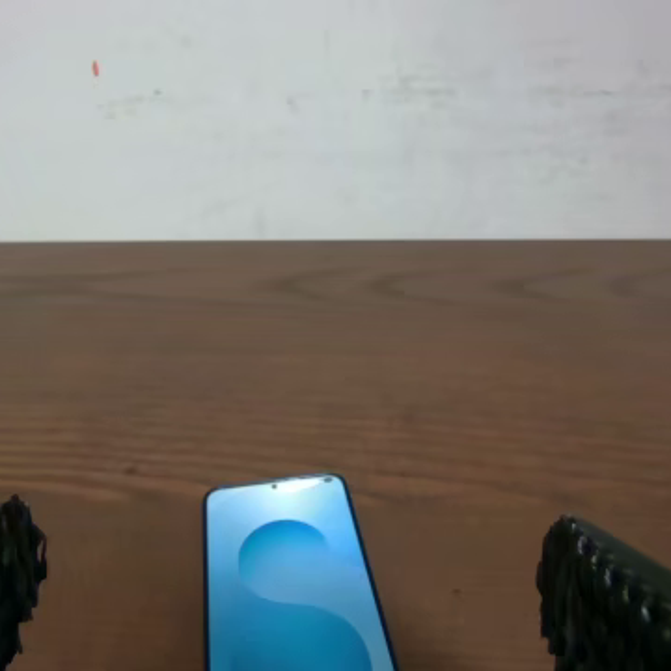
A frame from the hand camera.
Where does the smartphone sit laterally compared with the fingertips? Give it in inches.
0.1 in to the right

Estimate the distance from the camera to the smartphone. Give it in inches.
10.0 in

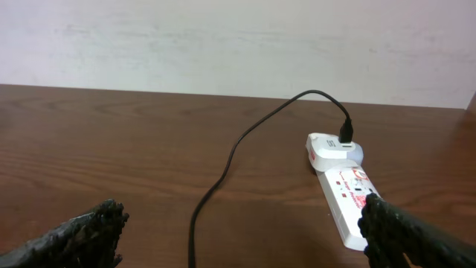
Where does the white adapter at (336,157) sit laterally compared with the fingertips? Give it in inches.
5.4 in to the right

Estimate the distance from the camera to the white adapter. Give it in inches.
13.1 in

